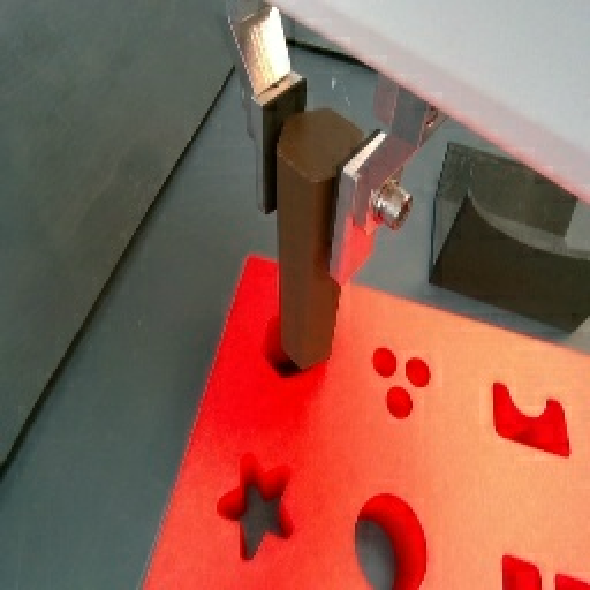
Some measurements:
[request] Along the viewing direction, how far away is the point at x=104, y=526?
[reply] ~21.3 cm
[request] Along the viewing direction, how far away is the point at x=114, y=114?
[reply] ~29.6 cm
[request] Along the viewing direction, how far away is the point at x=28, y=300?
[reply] ~23.5 cm
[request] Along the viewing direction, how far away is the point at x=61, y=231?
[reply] ~25.5 cm
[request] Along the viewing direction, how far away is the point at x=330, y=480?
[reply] ~18.4 cm
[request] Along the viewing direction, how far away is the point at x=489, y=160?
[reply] ~32.5 cm
